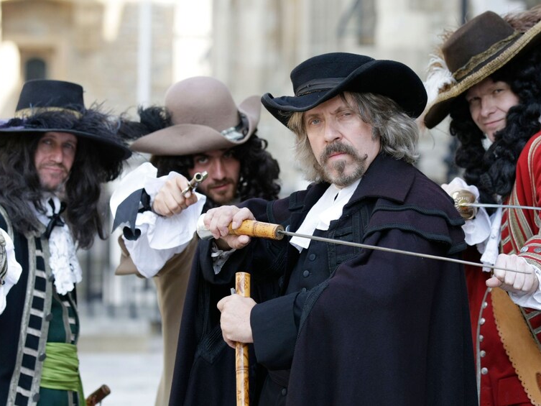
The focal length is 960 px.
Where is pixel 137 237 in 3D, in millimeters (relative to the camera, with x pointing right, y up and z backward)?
(-537, -139, -3876)

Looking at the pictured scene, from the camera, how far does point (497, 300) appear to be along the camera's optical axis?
143 inches

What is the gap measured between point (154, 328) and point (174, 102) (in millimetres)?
7431

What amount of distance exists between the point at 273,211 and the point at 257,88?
11.1 metres

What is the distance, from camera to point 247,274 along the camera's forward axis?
10.4 ft

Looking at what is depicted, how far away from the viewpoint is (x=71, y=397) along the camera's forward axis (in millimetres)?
3934

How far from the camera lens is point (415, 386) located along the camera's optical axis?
280cm

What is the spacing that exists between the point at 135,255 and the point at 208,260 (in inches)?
26.0

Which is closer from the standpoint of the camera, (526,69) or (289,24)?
(526,69)

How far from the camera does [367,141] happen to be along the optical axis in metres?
3.14

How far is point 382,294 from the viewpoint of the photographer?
279 cm

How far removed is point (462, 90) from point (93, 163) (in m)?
1.71

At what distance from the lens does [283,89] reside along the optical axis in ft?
42.9

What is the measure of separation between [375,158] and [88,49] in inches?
602

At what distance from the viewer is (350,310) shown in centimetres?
281

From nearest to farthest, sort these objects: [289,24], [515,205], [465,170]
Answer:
[515,205] < [465,170] < [289,24]

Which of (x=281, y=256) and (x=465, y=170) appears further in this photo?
(x=465, y=170)

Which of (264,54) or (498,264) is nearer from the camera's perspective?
(498,264)

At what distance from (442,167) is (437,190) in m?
7.50

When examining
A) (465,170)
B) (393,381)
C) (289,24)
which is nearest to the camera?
(393,381)

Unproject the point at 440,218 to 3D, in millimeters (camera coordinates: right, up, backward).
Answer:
(525, -49, -2959)

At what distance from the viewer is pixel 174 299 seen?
14.2ft

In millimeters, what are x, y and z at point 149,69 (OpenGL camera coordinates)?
(-2245, 2486, -17826)
